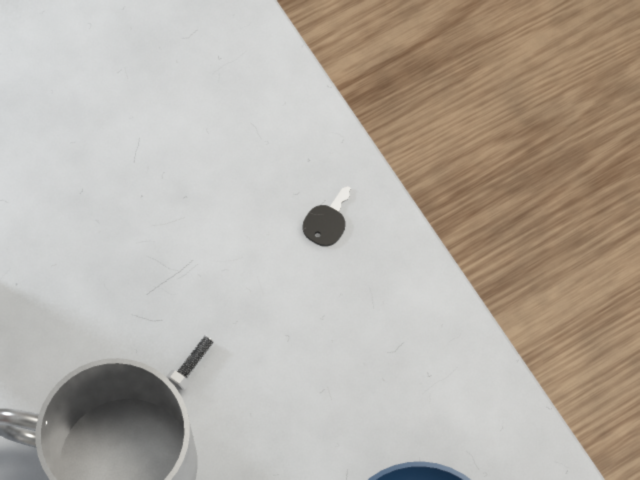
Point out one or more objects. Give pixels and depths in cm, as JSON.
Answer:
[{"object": "bolt", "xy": [189, 364], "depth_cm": 97.6}]

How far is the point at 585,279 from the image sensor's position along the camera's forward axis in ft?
5.575

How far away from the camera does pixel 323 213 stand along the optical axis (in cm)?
102.1

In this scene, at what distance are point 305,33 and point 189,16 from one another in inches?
28.94

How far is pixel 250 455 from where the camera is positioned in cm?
96.6

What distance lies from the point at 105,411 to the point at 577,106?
94.6 centimetres

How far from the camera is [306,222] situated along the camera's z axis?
1019mm

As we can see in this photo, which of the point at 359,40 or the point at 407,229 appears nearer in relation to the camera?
the point at 407,229

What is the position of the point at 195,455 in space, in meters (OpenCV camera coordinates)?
(-0.075, 0.130, 0.942)

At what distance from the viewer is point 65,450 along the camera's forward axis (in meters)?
0.961

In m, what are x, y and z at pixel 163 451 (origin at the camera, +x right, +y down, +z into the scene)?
(-0.096, 0.130, 0.961)

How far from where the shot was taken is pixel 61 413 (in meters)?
0.928

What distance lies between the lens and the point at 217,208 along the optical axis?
102.5 cm

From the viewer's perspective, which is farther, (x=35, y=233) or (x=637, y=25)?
(x=637, y=25)

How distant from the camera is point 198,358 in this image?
0.979 meters

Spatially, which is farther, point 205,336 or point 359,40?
point 359,40

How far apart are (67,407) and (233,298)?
13.4 cm

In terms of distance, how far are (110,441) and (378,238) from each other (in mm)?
216
